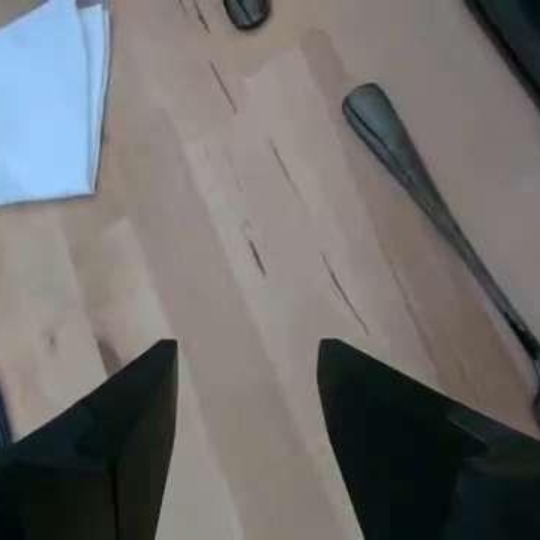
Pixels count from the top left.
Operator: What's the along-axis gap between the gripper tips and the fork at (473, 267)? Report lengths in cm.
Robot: Around 8.2 cm forward.
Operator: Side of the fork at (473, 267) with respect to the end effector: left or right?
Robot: The answer is right.
